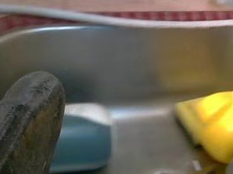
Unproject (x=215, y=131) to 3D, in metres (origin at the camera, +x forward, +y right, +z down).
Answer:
(0.363, 0.114, 0.051)

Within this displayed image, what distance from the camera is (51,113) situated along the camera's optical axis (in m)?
0.09

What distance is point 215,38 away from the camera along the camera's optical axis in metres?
0.41

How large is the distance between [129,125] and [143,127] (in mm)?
20

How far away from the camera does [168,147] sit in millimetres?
428

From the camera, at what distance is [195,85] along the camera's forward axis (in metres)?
0.46

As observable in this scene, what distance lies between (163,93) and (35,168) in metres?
0.39

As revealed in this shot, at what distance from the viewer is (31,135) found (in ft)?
0.24

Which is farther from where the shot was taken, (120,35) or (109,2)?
(109,2)

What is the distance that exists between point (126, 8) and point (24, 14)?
131mm

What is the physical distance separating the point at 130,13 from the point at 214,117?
165 millimetres

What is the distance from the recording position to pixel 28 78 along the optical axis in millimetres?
95

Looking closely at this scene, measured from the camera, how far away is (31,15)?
374 millimetres

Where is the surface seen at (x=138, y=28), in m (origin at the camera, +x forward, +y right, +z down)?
(0.390, 0.028, -0.073)

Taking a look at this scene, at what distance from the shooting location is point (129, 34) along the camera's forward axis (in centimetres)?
39.2

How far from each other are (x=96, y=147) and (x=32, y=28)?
154 millimetres

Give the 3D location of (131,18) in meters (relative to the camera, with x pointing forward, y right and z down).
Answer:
(0.396, 0.019, -0.088)

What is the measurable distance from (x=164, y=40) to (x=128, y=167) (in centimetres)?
16.8

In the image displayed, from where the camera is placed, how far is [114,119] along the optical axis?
450mm
